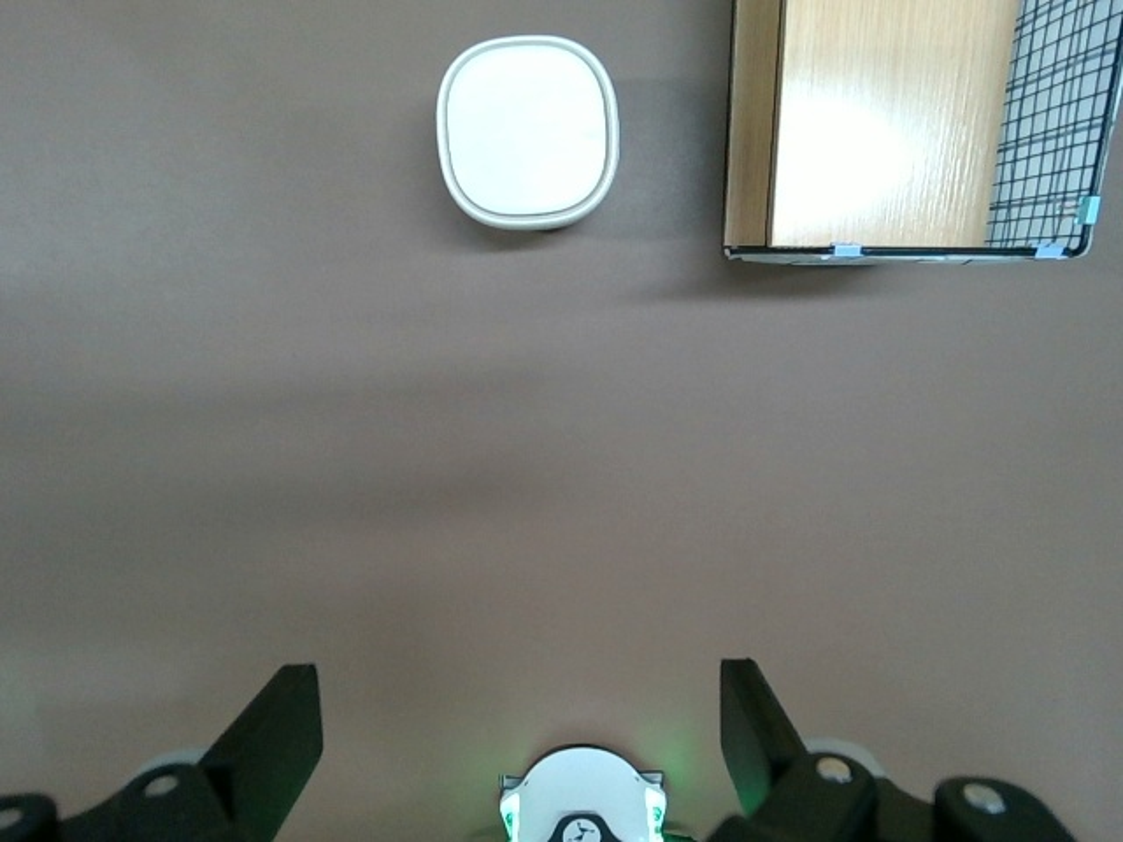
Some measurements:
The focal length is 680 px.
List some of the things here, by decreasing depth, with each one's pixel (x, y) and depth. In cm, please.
1. light wooden board: [748, 214], 58.4 cm
2. white rounded square container: [529, 137], 49.2 cm
3. light wooden board: [890, 111], 45.4 cm

